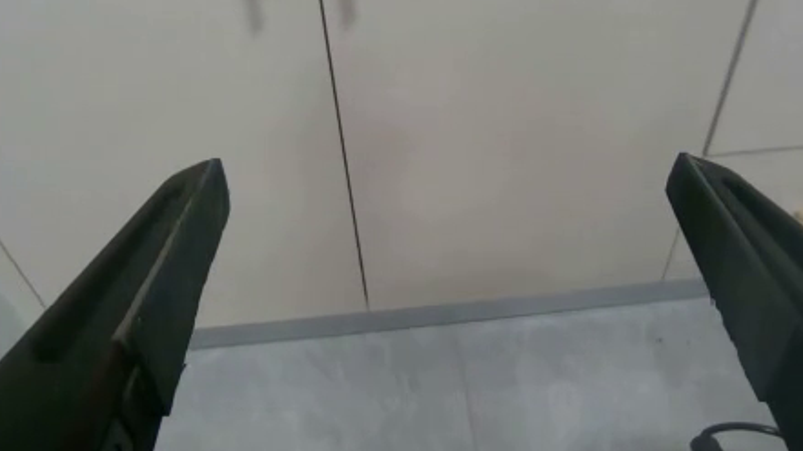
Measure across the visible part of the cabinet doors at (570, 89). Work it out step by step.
True size ≈ 39.6 cm
Endpoints: (337, 89), (720, 89)
Size in the image = 720 - 337 = 383 px
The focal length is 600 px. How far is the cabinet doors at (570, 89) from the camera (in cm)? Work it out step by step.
Depth = focal length * true size / size in the image = 600 * 39.6 / 383 = 62.0 cm
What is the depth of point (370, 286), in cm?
76.5
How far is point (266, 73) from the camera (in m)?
0.561
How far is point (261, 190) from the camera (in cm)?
64.7
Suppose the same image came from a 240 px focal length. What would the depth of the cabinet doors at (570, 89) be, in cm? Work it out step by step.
Depth = focal length * true size / size in the image = 240 * 39.6 / 383 = 24.8 cm
